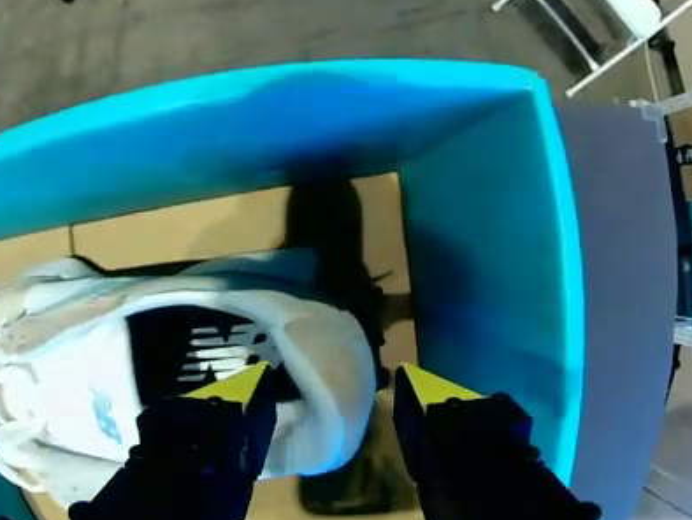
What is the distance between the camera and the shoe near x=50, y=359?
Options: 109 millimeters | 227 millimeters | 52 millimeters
109 millimeters

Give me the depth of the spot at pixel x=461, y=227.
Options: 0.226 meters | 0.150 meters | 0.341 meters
0.150 meters

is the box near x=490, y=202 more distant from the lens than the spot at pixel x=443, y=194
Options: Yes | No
No

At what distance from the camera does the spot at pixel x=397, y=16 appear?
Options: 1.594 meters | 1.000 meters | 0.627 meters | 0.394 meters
1.000 meters

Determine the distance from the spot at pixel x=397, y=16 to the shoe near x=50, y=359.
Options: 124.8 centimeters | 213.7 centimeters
124.8 centimeters

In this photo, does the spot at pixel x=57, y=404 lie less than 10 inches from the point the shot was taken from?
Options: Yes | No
Yes

